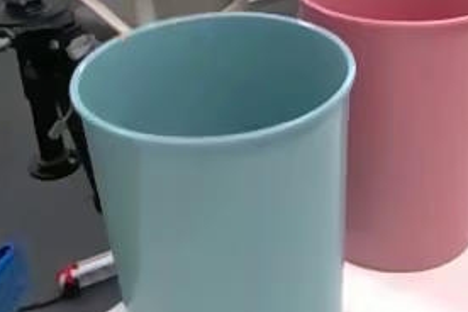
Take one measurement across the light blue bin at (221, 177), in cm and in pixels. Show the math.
Real span ≈ 13.9 cm
Edge pixels: (105, 218), (343, 218)
Span in pixels = 343 - 105 = 238 px
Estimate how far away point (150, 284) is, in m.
0.378
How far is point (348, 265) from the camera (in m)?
0.550
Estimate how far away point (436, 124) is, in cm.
47.3
